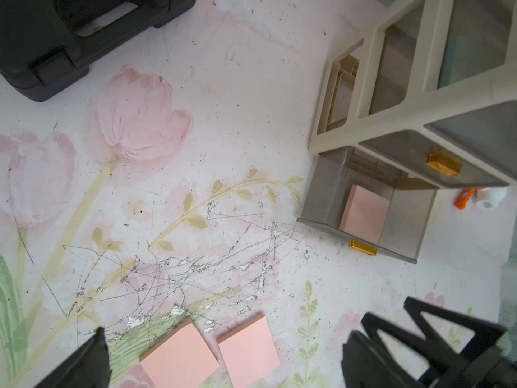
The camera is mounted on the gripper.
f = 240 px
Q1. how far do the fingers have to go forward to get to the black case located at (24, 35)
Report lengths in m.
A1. About 0.188m.

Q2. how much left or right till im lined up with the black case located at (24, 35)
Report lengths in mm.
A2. Around 175mm to the left.

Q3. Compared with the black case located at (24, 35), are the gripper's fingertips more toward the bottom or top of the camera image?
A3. The gripper's fingertips are closer to the bottom edge than the black case located at (24, 35).

